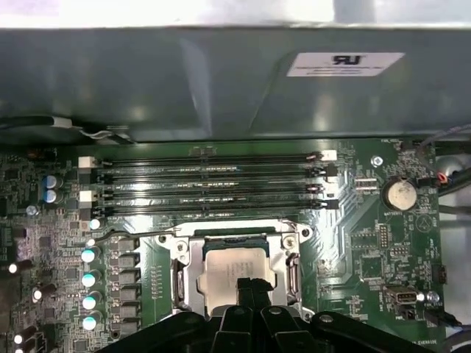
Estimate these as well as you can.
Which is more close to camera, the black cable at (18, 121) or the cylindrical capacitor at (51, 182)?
black cable
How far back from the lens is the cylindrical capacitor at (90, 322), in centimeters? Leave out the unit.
17.7
